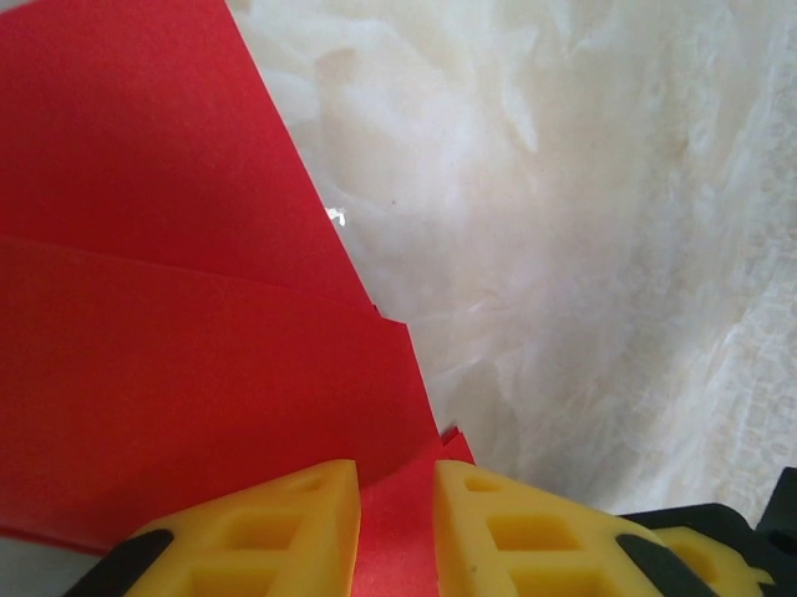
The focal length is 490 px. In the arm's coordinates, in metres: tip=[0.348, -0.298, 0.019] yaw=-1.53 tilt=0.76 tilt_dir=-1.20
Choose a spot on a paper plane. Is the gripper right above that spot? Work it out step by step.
Paper plane: pixel (188, 312)
Where the gripper would land: (379, 471)
Gap right in the image ≈ -0.034 m
Gap up in the image ≈ 0.037 m
Image right, in the arm's axes = (cos(yaw), sin(yaw)) = (cos(-1.53), sin(-1.53)) = (0.041, -0.999)
Image up, in the arm's axes = (-sin(yaw), cos(yaw)) = (0.999, 0.041)
Move = gap right · image right + gap up · image up = -0.034 · (0.041, -0.999) + 0.037 · (0.999, 0.041) = (0.036, 0.035) m
New position = tip + move = (0.348, -0.298) + (0.036, 0.035) = (0.384, -0.263) m
Length of the move = √(0.036² + 0.035²) = 0.050 m
Lined up (within 0.02 m)? 0.050 ≥ 0.02, so no
